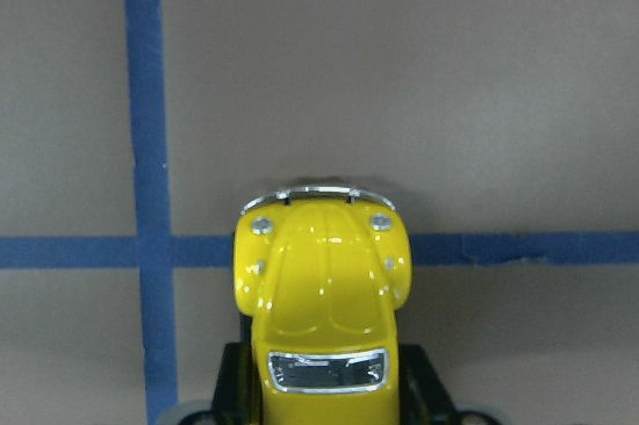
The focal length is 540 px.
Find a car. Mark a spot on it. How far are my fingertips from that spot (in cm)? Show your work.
Where the fingertips would meet: at (322, 375), depth ≈ 16.0 cm
Car: at (322, 261), depth ≈ 13.7 cm
Ahead = object depth - fingertip depth = 13.7 - 16.0 = -2.3 cm
Right of the fingertips ≈ -0.2 cm
Down from the fingertips ≈ -3.8 cm
Straight-line distance = √(ahead² + right² + down²) = √((-2.3)² + (-0.2)² + (-3.8)²) = 4.4 cm
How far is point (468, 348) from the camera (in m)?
0.17
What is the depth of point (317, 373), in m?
0.13
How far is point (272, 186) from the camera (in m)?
0.16
